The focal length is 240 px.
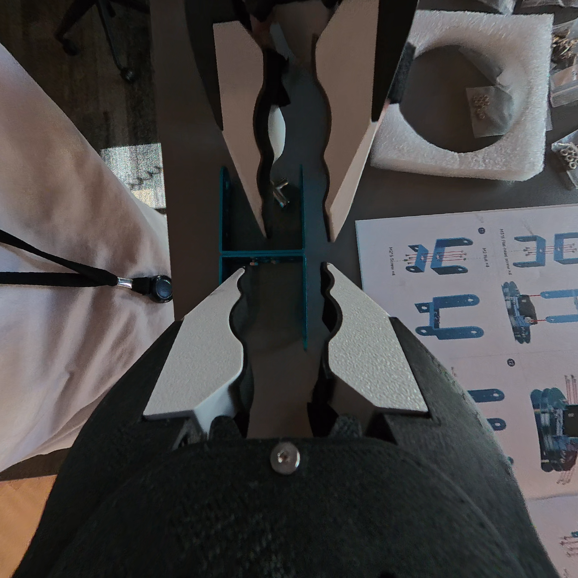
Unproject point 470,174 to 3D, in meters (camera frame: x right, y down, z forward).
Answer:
(0.133, -0.084, 0.177)

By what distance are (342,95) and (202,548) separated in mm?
149

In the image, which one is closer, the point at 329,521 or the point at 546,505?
the point at 329,521

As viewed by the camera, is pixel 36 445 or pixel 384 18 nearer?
pixel 384 18

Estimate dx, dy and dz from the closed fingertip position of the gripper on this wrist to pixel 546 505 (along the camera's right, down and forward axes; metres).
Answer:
(0.179, 0.163, 0.014)

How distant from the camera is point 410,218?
18.4 centimetres

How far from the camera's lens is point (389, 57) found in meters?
0.097

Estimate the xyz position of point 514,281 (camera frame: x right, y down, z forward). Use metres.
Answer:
(0.166, -0.006, 0.179)

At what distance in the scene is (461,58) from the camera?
0.634 feet

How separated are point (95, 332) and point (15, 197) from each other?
0.123m

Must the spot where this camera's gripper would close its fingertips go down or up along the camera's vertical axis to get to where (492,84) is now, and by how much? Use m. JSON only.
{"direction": "up", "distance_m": 0.148}

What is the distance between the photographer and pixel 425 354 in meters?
0.078

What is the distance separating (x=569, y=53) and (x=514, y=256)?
0.168 metres

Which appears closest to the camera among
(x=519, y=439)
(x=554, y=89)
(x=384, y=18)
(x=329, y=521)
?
(x=329, y=521)

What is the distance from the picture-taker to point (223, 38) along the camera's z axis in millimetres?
110

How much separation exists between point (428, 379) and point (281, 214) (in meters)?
0.148

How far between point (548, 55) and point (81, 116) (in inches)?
80.87

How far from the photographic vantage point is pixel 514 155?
0.561 feet

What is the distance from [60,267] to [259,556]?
26.4 centimetres

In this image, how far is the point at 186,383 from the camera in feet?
0.228

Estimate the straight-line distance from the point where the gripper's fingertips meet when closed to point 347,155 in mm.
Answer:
69

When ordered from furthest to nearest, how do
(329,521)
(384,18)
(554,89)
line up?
(554,89) → (384,18) → (329,521)

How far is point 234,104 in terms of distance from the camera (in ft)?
0.400

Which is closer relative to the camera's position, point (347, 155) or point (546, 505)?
point (347, 155)

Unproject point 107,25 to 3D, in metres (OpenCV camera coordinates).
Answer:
(-0.971, -1.404, 1.293)

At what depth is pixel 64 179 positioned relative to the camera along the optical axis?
0.676ft

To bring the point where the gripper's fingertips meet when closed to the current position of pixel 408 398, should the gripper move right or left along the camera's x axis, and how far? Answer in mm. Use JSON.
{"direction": "right", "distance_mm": 34}
